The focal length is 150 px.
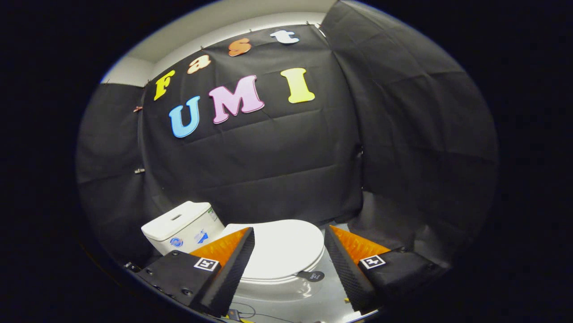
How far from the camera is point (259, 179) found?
2.817 ft

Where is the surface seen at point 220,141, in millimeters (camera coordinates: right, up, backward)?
(-436, 181, -823)

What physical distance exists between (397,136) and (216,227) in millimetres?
961

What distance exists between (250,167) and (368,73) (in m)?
0.908

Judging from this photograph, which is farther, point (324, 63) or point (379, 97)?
point (324, 63)

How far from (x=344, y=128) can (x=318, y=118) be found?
0.169m

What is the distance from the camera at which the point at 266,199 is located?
88.4 centimetres

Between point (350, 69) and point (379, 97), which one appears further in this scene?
point (350, 69)

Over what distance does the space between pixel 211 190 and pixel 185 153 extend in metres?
0.364

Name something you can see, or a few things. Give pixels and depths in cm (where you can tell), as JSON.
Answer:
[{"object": "thin cable", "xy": [250, 312]}, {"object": "small dark round tag", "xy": [312, 275]}, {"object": "grey floor", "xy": [333, 278]}, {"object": "toilet lid", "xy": [284, 246]}, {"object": "toilet bowl", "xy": [277, 291]}, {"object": "white cistern", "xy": [181, 227], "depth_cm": 37.3}]

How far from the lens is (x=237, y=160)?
841 millimetres

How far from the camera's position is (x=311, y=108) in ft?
2.554

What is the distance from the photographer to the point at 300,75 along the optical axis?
29.00 inches

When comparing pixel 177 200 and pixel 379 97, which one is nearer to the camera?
pixel 379 97

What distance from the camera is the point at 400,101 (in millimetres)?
439

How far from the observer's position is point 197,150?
833 millimetres

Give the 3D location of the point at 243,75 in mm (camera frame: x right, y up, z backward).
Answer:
(-312, 689, -743)

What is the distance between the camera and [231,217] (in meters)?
0.922
